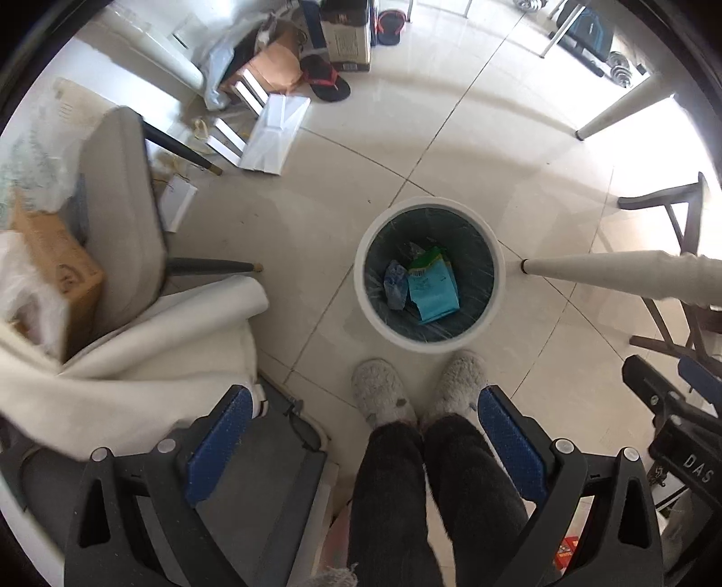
Camera distance of pixel (163, 271)? Report lengths in m. Digits only.
0.310

Is pixel (493, 123) farther from the camera than the white round trash bin, or is it the other way around?
pixel (493, 123)

Point to a crumpled blue wrapper, then give the depth in m.
(395, 284), 0.567m

What distance is the green-and-teal snack bag from the camera at? Report lengths in m. Digits only.
0.550

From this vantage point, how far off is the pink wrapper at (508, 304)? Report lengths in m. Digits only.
Not visible.

Find a sandal. Give the pixel, then the depth in m.
(329, 86), 0.609m

Estimate the distance that separates pixel (341, 254) and pixel (171, 169). Report lengths in m. Digits only.
0.647

